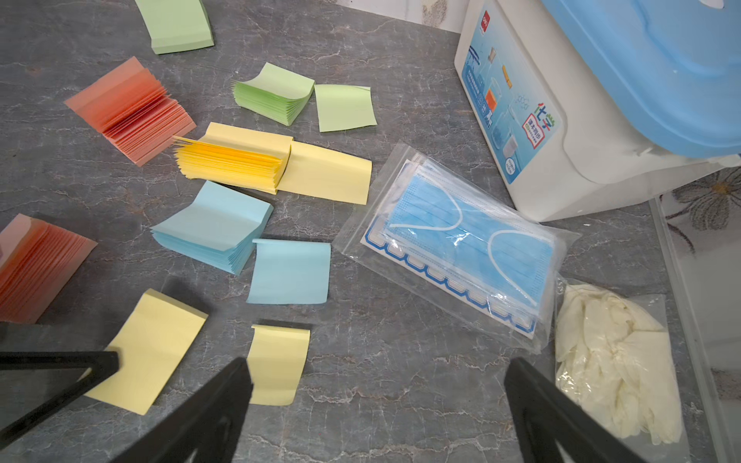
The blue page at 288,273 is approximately 7.8 centimeters in width.
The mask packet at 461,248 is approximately 14.4 centimeters in width.
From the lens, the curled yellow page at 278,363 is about 24.2 centimeters away.
